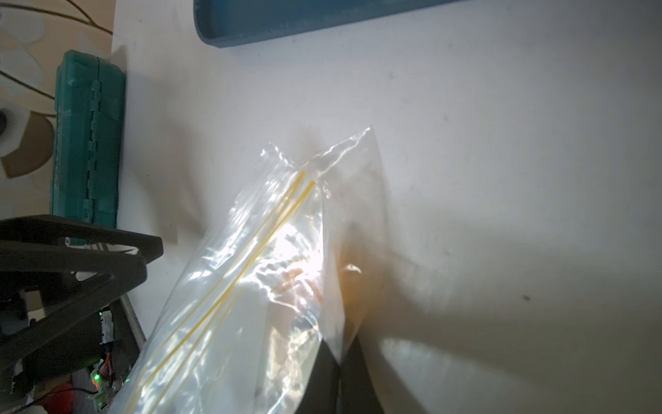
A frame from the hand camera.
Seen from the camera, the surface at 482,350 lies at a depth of 7.0 cm.
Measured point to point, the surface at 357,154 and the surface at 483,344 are 7.1 cm apart.
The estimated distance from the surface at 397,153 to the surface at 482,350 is 6.4 cm.
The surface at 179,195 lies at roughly 19.9 cm from the camera.
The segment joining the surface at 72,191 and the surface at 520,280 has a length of 46.9 cm.
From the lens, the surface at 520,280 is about 6.4 cm away.
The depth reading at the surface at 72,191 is 30.7 cm.
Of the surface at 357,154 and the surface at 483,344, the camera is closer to the surface at 483,344.
